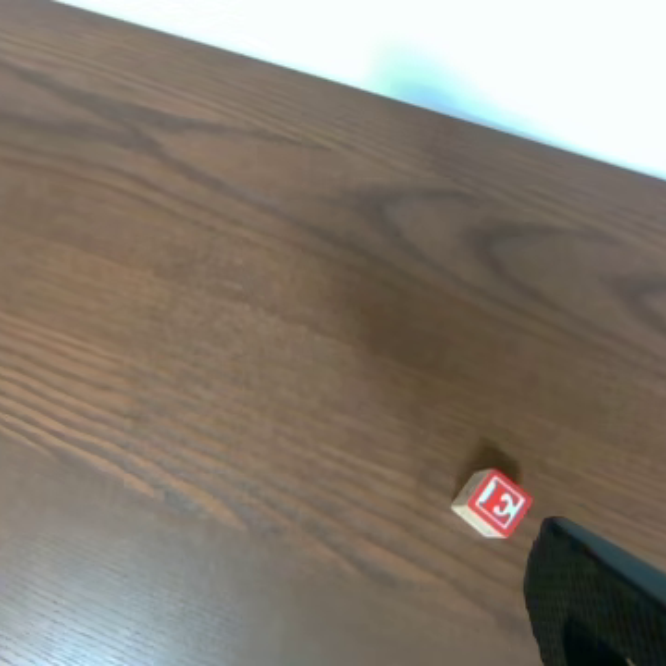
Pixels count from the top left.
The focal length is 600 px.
* **range to the red-faced cube @ (491, 502):** 35.9 cm
* **TCP lateral offset to the red-faced cube @ (491, 502):** right 14.7 cm
